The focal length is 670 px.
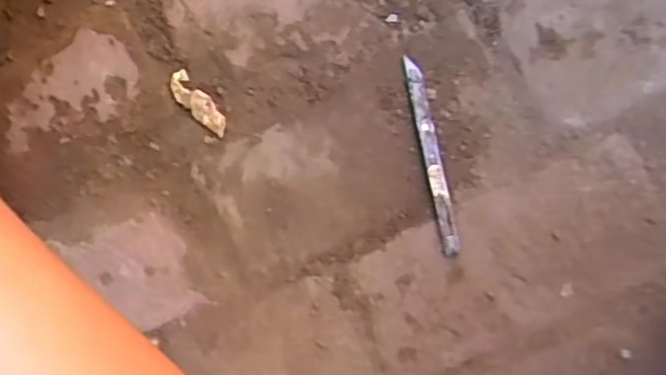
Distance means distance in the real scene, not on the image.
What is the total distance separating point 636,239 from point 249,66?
0.984ft

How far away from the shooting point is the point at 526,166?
1.539ft

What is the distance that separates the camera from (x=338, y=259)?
494 mm

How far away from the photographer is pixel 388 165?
480mm

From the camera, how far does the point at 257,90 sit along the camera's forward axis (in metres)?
0.477

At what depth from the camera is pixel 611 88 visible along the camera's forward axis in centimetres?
45.7

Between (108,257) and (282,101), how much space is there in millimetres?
179

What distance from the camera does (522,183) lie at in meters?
0.472

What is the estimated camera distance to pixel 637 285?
0.481m

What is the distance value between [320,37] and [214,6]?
0.077 metres

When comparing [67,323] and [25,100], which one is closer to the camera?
[67,323]

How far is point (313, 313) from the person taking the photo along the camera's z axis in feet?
1.644

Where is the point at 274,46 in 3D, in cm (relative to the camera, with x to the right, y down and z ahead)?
(-4.1, -9.9, 47.0)

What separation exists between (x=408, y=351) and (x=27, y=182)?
31.3 cm

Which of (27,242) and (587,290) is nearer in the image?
(27,242)

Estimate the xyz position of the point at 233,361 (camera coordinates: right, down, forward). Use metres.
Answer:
(-0.076, 0.133, 0.513)

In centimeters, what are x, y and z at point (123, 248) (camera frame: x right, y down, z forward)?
(-15.8, 4.6, 50.8)

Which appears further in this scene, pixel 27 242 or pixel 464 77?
pixel 464 77

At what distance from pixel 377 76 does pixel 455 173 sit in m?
0.089

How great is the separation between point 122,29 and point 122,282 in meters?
0.187

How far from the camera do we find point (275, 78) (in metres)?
0.476
